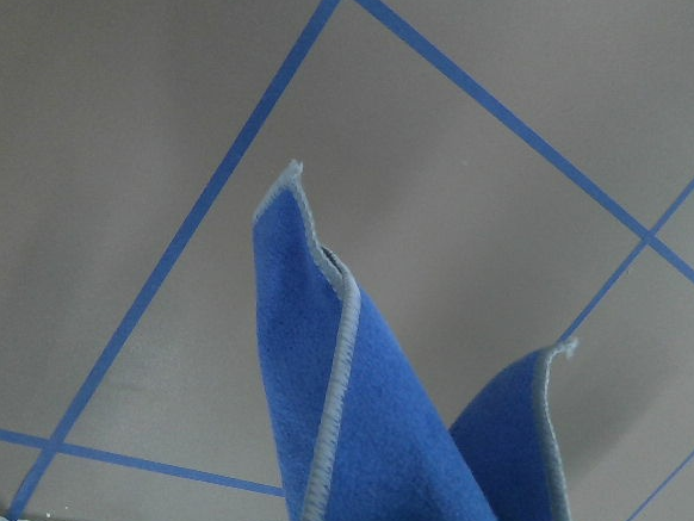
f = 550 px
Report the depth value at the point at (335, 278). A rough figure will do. About 0.23m.
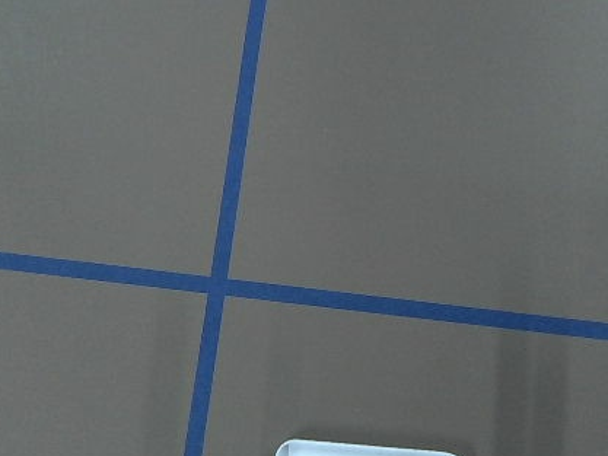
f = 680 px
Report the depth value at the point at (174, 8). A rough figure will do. About 0.43m.
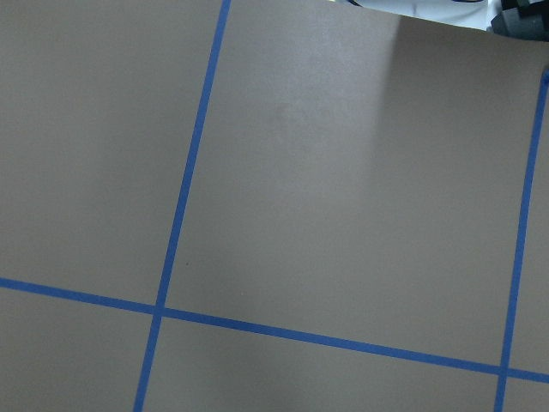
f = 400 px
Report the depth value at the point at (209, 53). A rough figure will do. About 0.47m.
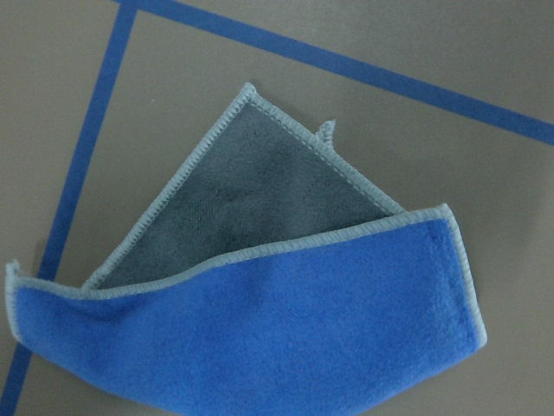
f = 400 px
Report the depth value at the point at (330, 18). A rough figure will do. About 0.21m.
